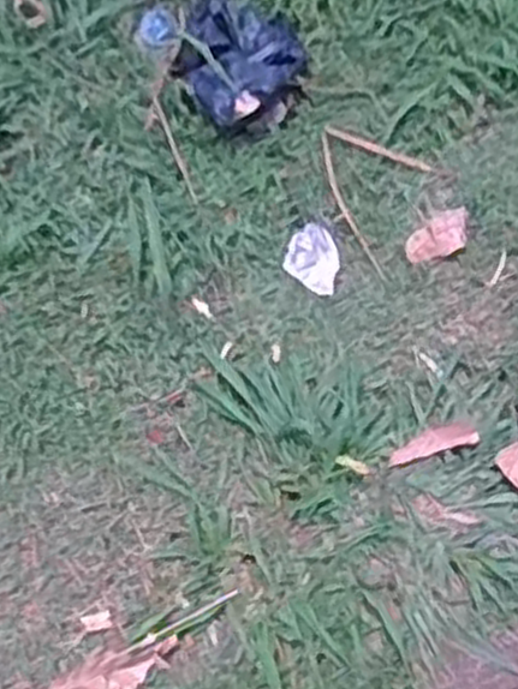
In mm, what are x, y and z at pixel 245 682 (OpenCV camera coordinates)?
(-20, 481, 1333)

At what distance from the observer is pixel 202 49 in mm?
1652

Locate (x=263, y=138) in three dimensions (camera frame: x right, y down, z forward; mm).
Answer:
(13, -336, 1671)

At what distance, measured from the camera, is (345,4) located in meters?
1.768

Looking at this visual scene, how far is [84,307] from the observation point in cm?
157.9

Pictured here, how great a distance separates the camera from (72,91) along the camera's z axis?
5.563ft

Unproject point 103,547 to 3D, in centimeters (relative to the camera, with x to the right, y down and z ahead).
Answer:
(-23.4, 31.1, 147.2)

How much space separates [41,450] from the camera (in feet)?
5.012

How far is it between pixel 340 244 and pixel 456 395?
1.085ft

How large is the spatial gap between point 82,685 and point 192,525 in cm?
28.3

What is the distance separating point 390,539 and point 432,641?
6.37 inches

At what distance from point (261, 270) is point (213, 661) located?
639mm

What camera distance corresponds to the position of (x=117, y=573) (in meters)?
1.458

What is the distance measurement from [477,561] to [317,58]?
907 millimetres

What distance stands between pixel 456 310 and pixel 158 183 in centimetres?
52.3

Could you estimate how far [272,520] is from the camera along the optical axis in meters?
1.438

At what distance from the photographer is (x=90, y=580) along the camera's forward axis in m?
1.457

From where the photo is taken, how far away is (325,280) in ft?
5.256
